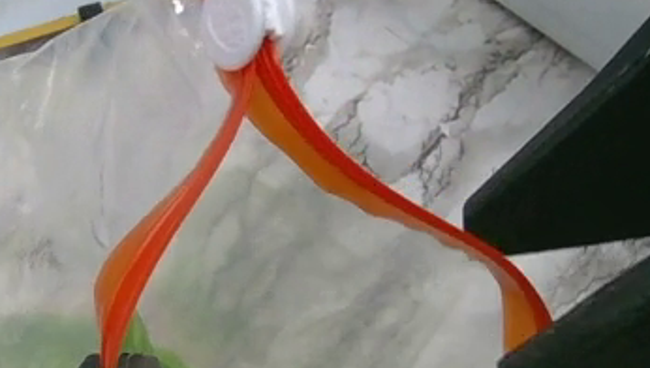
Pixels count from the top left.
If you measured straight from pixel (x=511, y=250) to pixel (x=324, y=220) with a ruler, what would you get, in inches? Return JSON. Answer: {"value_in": 9.7}
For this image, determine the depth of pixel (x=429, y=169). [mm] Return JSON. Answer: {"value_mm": 474}
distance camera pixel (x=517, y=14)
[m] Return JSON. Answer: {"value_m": 0.521}
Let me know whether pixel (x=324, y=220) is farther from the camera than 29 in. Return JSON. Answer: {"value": false}
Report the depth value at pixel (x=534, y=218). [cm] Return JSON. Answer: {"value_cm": 20.0}
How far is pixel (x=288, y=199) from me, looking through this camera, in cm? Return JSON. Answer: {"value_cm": 44.8}
